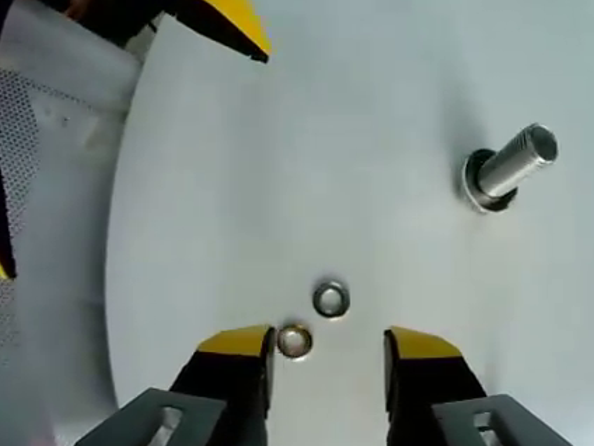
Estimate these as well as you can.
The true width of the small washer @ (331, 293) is 0.019 m.
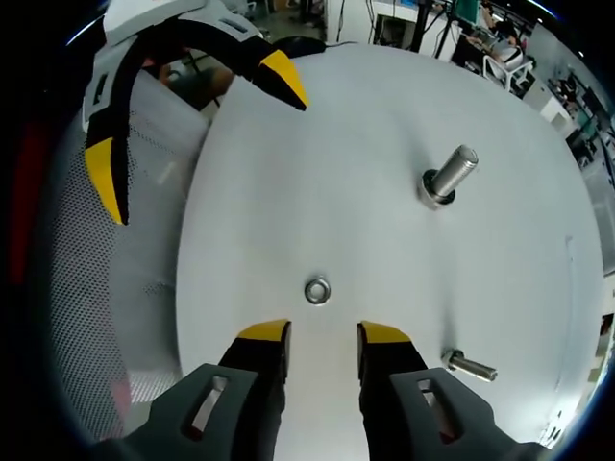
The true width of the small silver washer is 0.018 m.
